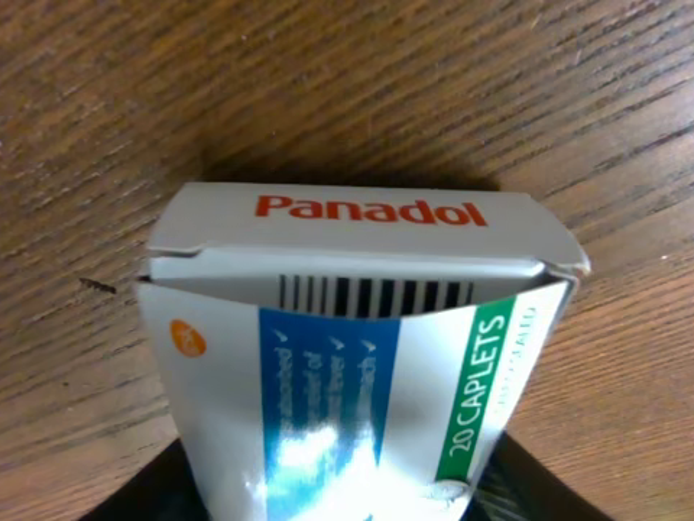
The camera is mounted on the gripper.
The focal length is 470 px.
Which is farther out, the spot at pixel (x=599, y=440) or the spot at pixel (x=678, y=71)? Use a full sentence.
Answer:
Between the spot at pixel (x=599, y=440) and the spot at pixel (x=678, y=71), the one lying at greater depth is the spot at pixel (x=599, y=440).
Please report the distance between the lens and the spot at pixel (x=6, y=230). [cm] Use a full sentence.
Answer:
The image puts the spot at pixel (x=6, y=230) at a depth of 7.9cm.
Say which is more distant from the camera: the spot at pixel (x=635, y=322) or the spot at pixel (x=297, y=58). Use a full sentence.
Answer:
Of the spot at pixel (x=635, y=322) and the spot at pixel (x=297, y=58), the one with the larger depth is the spot at pixel (x=635, y=322).
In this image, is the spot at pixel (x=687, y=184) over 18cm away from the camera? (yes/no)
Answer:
No
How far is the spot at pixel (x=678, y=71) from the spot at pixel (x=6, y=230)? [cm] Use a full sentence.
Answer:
Taking depth into account, the spot at pixel (x=678, y=71) and the spot at pixel (x=6, y=230) are 10.8cm apart.
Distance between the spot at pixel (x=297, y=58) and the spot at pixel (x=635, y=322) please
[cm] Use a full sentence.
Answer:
Between the spot at pixel (x=297, y=58) and the spot at pixel (x=635, y=322), the distance is 8.1cm.
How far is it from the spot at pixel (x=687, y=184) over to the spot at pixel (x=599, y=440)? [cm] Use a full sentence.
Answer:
The straight-line distance between the spot at pixel (x=687, y=184) and the spot at pixel (x=599, y=440) is 6.9cm.
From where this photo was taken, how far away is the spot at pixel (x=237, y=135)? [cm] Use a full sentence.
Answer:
The distance between the lens and the spot at pixel (x=237, y=135) is 7.0cm.
